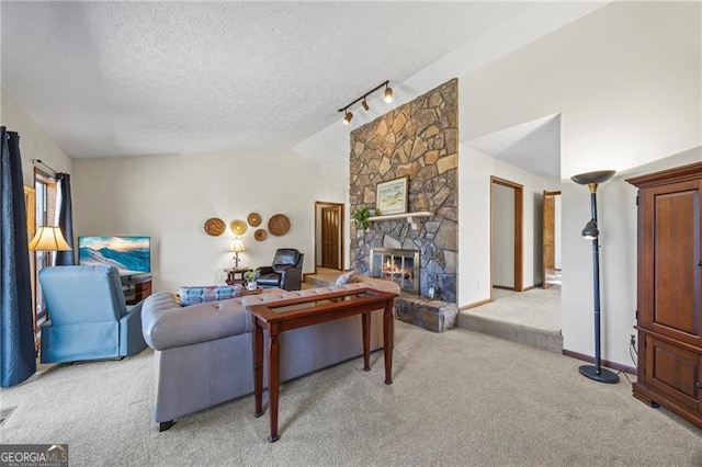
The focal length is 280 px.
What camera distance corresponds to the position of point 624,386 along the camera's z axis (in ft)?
7.58

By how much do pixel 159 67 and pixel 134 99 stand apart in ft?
2.67

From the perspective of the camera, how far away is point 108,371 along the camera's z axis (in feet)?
8.43

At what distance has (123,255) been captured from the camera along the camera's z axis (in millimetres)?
4930

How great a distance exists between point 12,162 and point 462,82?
481 centimetres

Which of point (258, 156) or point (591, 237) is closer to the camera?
point (591, 237)

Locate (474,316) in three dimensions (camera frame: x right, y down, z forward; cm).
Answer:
(157, 105, 362)

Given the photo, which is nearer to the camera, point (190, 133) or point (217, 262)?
point (190, 133)

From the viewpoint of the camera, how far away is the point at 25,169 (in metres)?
3.17

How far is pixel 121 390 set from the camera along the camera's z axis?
2.25 m

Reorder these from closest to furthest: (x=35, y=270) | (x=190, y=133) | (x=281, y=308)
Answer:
(x=281, y=308)
(x=35, y=270)
(x=190, y=133)

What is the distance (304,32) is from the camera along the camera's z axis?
2484mm

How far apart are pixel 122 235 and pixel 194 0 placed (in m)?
4.84

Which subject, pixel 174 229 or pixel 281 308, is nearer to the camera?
pixel 281 308

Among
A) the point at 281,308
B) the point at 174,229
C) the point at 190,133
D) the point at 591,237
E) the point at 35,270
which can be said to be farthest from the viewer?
the point at 174,229

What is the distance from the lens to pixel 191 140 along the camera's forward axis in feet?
16.2

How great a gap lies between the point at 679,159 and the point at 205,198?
264 inches

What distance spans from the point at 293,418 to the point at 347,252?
6.02 m

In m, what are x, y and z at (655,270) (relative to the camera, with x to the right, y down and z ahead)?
(2.14, 0.26, 2.01)

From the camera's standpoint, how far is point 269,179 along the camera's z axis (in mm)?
6559

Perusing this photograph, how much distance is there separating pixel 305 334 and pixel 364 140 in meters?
4.12

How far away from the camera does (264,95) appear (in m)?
3.57

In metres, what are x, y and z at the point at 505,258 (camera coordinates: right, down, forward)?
(2.94, 0.47, 5.43)
